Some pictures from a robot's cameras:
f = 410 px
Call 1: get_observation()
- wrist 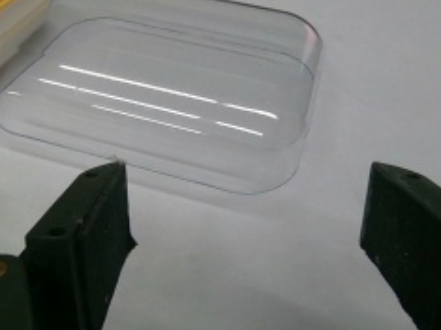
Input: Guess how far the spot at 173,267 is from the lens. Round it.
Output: It's about 13 centimetres away.
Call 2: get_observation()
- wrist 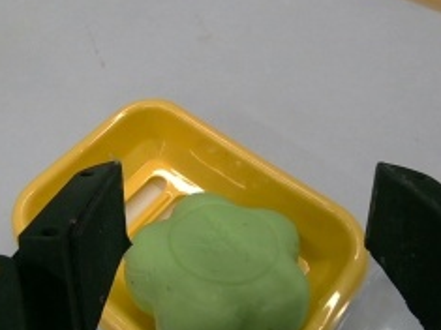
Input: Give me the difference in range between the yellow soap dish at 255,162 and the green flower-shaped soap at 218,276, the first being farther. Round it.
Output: Something like 4 centimetres.
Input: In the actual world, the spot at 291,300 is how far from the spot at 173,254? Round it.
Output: Somewhere around 4 centimetres.
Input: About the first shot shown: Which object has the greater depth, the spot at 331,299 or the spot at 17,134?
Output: The spot at 17,134 is the more distant one.
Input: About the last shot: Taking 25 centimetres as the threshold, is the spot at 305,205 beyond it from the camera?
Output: no
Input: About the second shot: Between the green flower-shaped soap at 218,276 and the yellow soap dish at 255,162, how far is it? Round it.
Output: They're about 6 centimetres apart.
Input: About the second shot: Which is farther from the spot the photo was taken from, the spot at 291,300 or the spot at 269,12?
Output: The spot at 269,12 is the more distant one.
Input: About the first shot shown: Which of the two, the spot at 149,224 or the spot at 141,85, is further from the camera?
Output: That's the spot at 141,85.
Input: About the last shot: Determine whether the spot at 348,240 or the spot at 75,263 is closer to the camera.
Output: The spot at 75,263, it seems.
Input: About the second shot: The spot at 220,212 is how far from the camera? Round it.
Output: The spot at 220,212 sits about 15 centimetres away.
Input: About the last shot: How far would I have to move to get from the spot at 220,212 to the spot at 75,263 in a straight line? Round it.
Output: Straight line: 9 centimetres.
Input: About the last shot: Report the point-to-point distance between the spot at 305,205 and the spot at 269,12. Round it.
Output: Around 18 centimetres, point to point.
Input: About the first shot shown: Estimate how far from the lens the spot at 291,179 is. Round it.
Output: It's about 16 centimetres away.
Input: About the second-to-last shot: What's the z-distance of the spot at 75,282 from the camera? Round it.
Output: Approximately 7 centimetres.
